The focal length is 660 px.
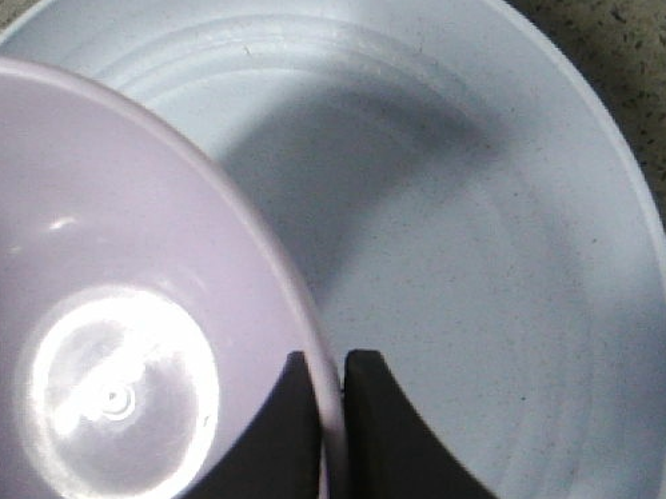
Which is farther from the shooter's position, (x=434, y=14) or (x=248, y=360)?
(x=434, y=14)

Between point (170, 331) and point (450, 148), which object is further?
point (450, 148)

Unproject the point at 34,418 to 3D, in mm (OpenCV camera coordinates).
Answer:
(-75, 42, 168)

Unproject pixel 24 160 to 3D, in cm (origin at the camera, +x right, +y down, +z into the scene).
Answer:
(-6.5, -1.9, 14.1)

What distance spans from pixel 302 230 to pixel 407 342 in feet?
0.144

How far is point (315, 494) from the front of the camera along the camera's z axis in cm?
8.6

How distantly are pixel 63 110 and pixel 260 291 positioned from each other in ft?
0.166

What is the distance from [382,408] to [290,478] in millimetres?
21

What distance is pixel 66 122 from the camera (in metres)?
0.123

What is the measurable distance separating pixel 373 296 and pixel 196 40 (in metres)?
0.089

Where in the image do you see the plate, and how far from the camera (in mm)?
(486, 203), 180 mm

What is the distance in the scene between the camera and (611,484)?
0.520ft

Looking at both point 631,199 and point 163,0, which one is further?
point 163,0

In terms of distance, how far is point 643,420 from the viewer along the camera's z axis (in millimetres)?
154

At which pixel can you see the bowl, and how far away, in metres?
(86, 336), 0.166 metres

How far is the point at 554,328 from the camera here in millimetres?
173

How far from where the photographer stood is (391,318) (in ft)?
0.603

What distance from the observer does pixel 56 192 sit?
149 millimetres

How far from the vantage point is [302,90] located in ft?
0.633
